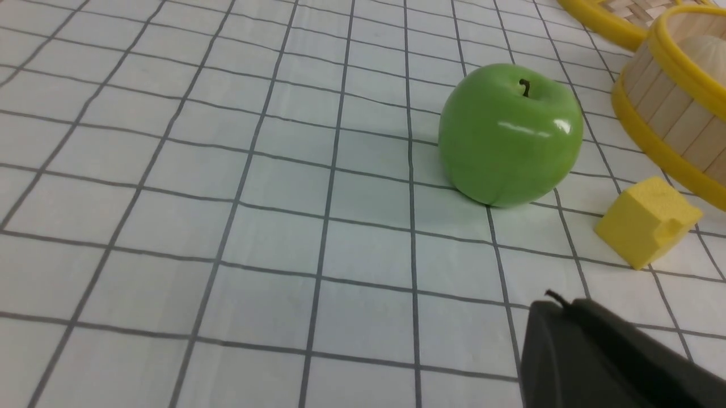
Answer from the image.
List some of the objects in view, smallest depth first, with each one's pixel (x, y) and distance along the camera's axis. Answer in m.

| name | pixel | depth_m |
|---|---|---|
| green apple | [509, 134] | 0.266 |
| yellow block | [649, 217] | 0.283 |
| yellow woven basket | [674, 110] | 0.368 |

